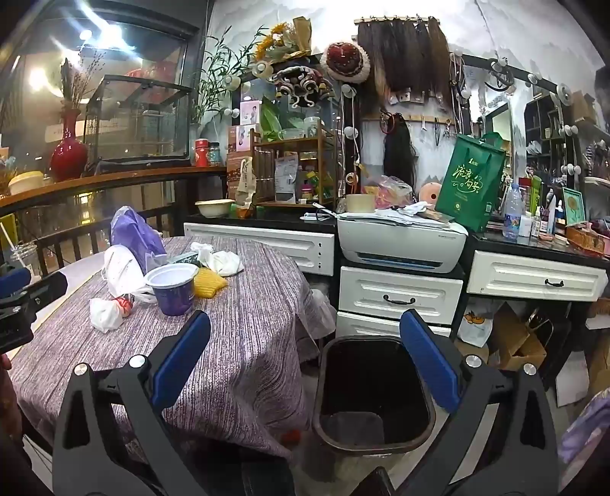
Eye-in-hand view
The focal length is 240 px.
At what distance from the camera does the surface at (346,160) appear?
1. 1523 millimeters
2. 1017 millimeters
2
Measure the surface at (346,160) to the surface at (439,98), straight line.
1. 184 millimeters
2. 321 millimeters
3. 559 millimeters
3
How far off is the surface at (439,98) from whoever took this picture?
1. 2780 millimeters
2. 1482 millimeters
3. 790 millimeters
3
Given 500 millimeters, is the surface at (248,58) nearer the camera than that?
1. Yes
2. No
2
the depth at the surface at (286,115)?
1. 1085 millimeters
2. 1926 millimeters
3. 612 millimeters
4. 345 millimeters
1
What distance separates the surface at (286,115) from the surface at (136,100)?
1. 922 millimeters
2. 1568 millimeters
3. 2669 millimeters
1
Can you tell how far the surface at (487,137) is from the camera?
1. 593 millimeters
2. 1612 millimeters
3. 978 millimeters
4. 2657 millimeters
1
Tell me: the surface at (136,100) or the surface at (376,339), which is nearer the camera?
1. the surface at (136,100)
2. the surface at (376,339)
2
